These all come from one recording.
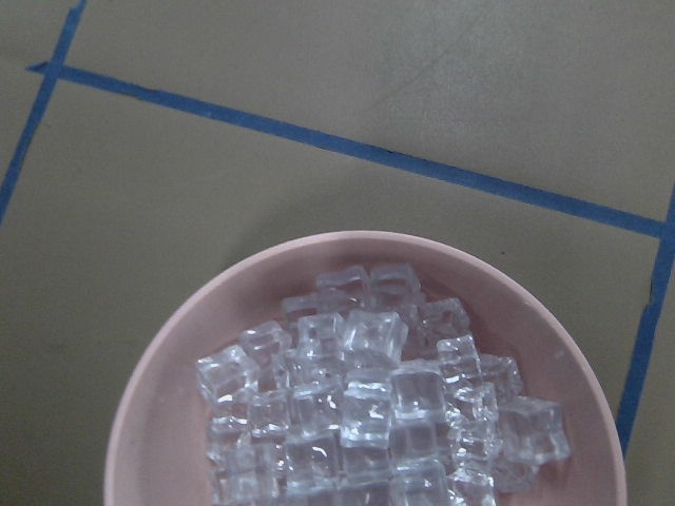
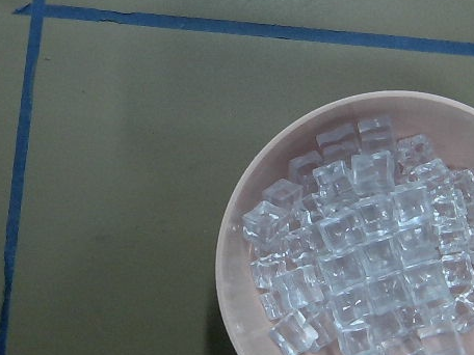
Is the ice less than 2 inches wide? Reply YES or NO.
YES.
